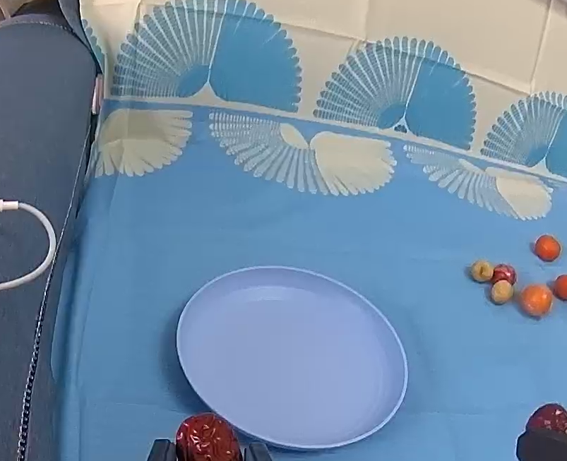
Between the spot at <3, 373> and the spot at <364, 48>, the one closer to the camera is the spot at <3, 373>.
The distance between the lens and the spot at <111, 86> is 67.4cm.
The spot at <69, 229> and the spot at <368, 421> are 34.3cm apart.
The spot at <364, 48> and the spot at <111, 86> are 36.3cm apart.
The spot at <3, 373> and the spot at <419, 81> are 70.9cm apart.
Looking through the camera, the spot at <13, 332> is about 30.3cm away.
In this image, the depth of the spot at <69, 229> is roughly 50.5cm.
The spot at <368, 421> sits 40.0cm from the camera.
